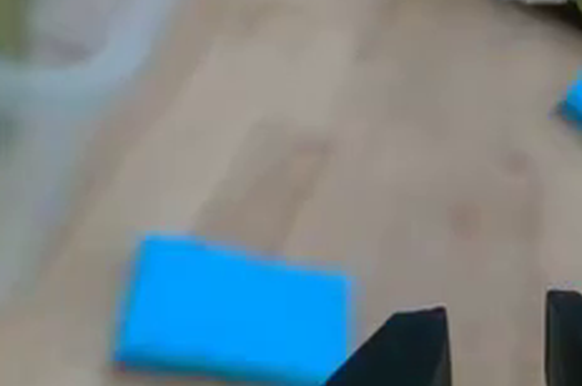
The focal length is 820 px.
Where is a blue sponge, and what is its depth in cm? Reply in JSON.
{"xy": [237, 317], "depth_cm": 36.3}
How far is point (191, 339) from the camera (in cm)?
34.6
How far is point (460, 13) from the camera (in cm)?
65.9
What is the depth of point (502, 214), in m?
0.51
